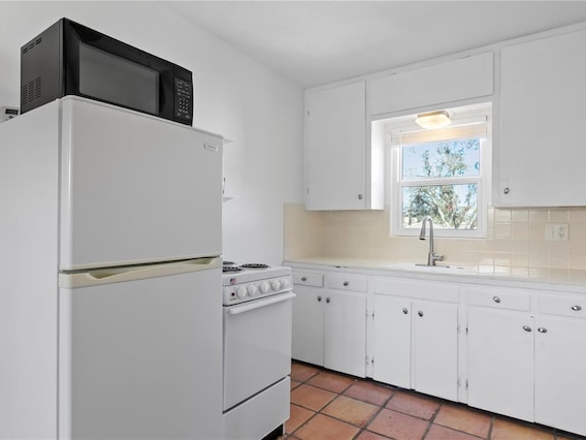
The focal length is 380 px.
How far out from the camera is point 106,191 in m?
1.25

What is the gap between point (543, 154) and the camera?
2454 millimetres

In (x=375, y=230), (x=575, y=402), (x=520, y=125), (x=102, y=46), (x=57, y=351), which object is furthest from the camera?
(x=375, y=230)

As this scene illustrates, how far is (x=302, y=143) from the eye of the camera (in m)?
3.55

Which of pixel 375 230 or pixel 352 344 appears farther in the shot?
pixel 375 230

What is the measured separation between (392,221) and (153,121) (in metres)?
2.52

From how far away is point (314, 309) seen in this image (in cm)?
309

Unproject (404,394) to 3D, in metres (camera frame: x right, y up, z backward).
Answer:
(0.79, -1.22, -2.65)

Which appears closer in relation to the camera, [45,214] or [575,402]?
[45,214]

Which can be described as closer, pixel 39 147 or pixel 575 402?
pixel 39 147

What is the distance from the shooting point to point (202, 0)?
85.7 inches

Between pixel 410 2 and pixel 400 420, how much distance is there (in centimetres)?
249

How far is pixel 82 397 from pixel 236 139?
1.98 m

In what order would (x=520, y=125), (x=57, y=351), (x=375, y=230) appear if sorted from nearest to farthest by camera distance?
(x=57, y=351) < (x=520, y=125) < (x=375, y=230)

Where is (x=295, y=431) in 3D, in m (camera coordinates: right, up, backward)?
(0.02, -1.23, -2.21)

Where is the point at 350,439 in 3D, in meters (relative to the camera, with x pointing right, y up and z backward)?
(0.32, -1.23, -2.12)

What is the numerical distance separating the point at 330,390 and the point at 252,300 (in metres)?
1.21

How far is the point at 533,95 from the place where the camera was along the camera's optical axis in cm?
248

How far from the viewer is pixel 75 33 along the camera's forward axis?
1.34 meters

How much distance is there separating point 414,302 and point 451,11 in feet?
6.09

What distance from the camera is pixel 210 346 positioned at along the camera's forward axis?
5.34 ft

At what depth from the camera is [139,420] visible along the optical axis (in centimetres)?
134

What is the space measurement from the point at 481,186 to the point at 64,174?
2.89m
